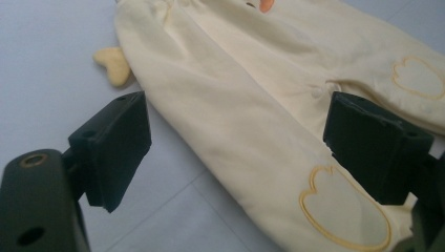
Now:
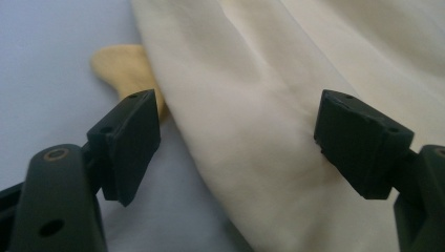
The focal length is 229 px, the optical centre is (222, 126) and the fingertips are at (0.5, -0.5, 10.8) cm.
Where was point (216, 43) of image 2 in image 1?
[160, 41]
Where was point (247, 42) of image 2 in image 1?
[178, 41]
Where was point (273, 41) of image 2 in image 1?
[193, 40]
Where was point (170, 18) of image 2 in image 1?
[136, 32]
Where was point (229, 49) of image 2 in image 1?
[167, 44]
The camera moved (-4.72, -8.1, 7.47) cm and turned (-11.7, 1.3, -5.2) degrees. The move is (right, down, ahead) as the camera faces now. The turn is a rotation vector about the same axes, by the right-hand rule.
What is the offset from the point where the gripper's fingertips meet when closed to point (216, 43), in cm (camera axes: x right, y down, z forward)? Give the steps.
In image 1: (160, 41)
Lens distortion: small
Corrected for the turn = (160, 41) rotated by (11.7, -1.3, 5.2) degrees = (158, -25)
Parallax in y = -25 - 43 = -68 px
Pixels from centre = -25 - 126 = -151 px
Depth = (focal length * move down - pixels from centre * move ahead) / parallax = (229 * (-8.1) - (-151) * 7.47) / (-68) = (-1854.9 - (-1127.97)) / (-68) = -726.93 / (-68) = 10.7 cm
Right of the camera = (x - centre x) * depth / focal length = (216 - 222) * 10.7 / 229 = -0.3 cm
Down from the camera = (y - centre y) * depth / focal length = (43 - 126) * 10.7 / 229 = -3.9 cm
From the fingertips = (right, down, depth) - fingertips = (-0.3, -3.9, 10.7) - (0.5, -0.5, 10.8) = (-0.8, -3.4, -0.1) cm
Between the fingers? no
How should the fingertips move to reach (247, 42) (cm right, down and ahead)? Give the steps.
In image 1: (178, 41)
Lens distortion: small
Corrected for the turn = (178, 41) rotated by (11.7, -1.3, 5.2) degrees = (179, -22)
Parallax in x = 179 - 247 = -68 px
Pixels from centre = 179 - 222 = -43 px
Depth = (focal length * move right - pixels from centre * move ahead) / parallax = (229 * (-4.72) - (-43) * 7.47) / (-68) = (-1080.88 - (-321.21)) / (-68) = -759.67 / (-68) = 11.2 cm
Right of the camera = (x - centre x) * depth / focal length = (247 - 222) * 11.2 / 229 = 1.2 cm
Down from the camera = (y - centre y) * depth / focal length = (42 - 126) * 11.2 / 229 = -4.1 cm
From the fingertips = (right, down, depth) - fingertips = (1.2, -4.1, 11.2) - (0.5, -0.5, 10.8) = (0.7, -3.6, 0.4) cm
Between the fingers? no
